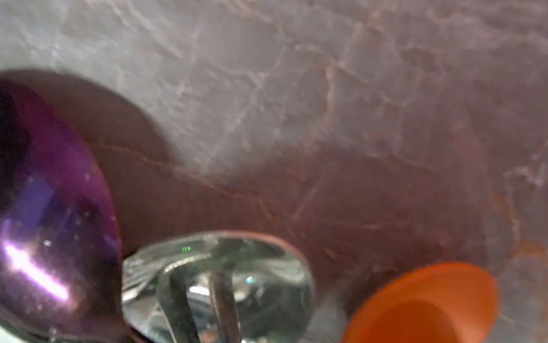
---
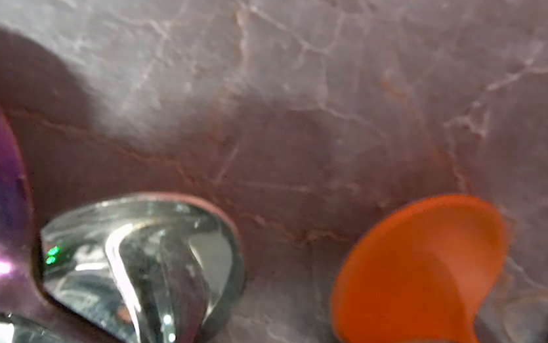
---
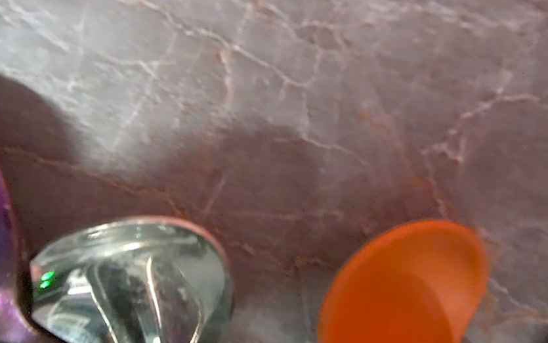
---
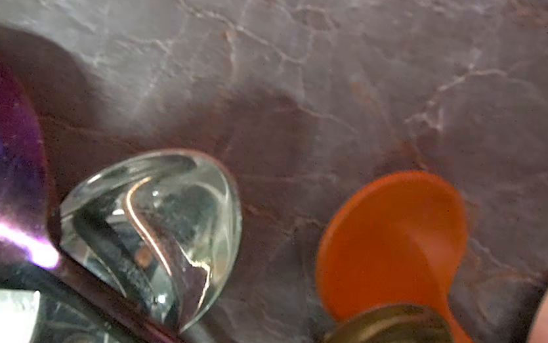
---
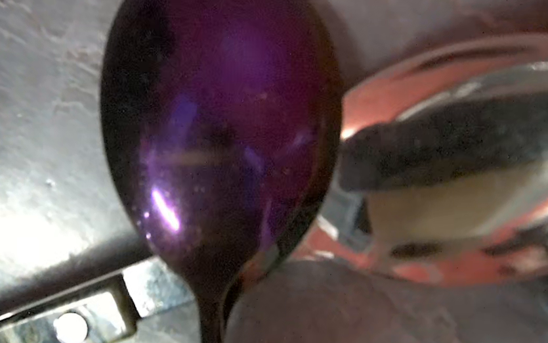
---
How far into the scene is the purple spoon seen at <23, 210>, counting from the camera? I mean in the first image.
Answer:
Roughly 8.5 centimetres.
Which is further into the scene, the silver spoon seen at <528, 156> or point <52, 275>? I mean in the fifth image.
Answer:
Point <52, 275>.
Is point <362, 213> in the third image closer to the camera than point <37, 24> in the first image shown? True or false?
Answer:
False.
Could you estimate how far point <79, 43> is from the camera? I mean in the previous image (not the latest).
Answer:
Roughly 10.4 centimetres.
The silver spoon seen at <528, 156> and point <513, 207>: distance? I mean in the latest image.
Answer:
Roughly 0.8 centimetres.
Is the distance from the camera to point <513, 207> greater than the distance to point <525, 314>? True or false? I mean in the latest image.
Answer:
False.
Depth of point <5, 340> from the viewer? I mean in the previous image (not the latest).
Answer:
Roughly 11.1 centimetres.
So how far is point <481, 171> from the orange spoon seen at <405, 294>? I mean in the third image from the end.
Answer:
Roughly 3.3 centimetres.
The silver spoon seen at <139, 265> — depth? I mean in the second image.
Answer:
Roughly 9.2 centimetres.
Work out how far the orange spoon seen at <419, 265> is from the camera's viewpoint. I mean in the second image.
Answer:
Roughly 10.7 centimetres.
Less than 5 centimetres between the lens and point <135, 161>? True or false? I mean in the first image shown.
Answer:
False.
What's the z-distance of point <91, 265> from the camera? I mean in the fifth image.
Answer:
Roughly 9.7 centimetres.
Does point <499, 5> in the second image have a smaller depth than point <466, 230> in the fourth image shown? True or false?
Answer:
True.
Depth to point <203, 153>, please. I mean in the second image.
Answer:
Roughly 9.7 centimetres.
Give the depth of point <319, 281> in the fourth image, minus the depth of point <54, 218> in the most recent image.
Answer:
2.3 centimetres.
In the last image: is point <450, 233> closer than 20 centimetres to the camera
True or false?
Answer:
True.
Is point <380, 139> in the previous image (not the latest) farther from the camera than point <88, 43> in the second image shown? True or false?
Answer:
True.
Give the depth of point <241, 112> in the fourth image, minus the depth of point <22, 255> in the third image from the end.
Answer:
2.8 centimetres.
